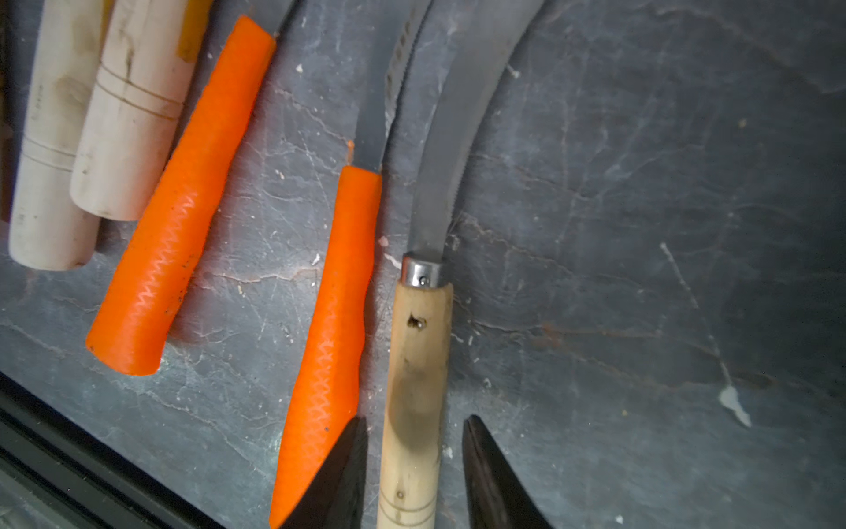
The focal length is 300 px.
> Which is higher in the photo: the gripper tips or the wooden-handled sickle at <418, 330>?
the wooden-handled sickle at <418, 330>
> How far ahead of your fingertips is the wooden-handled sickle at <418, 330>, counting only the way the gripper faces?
16 millimetres
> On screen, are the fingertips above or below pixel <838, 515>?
above
